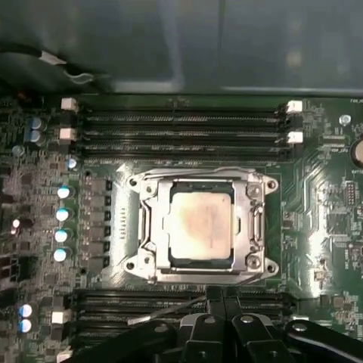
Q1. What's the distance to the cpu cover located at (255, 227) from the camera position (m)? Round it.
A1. The camera is 0.19 metres from the cpu cover located at (255, 227).

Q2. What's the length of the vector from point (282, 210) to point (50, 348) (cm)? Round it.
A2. About 18 centimetres, straight-line.

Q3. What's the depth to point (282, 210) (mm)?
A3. The depth is 198 millimetres.

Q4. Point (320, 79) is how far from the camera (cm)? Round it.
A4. It's about 18 centimetres away.

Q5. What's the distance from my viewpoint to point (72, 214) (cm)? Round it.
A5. It's about 21 centimetres away.

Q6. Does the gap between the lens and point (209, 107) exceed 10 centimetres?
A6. Yep.

